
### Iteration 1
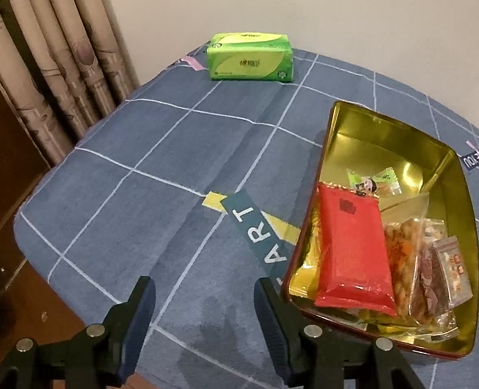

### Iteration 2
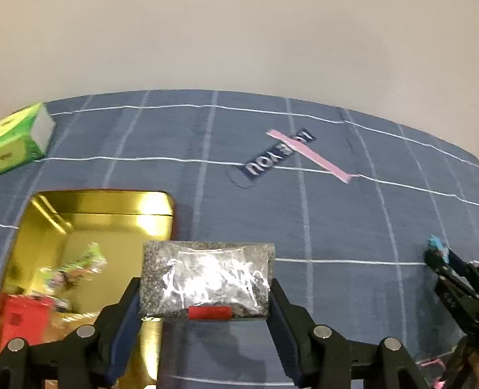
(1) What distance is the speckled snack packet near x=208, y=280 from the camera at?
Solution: About 10.1 centimeters.
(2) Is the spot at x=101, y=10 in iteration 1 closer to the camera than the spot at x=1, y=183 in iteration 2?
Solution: No.
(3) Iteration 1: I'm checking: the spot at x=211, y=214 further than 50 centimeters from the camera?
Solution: No.
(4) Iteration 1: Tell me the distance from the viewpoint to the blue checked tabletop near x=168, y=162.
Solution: About 27.2 centimeters.
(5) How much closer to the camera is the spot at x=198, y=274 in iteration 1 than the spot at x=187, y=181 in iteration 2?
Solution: 10.7 centimeters.
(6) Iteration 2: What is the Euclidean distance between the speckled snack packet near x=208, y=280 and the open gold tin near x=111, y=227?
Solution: About 20.0 centimeters.
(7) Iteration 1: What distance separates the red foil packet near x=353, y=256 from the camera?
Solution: About 14.8 centimeters.
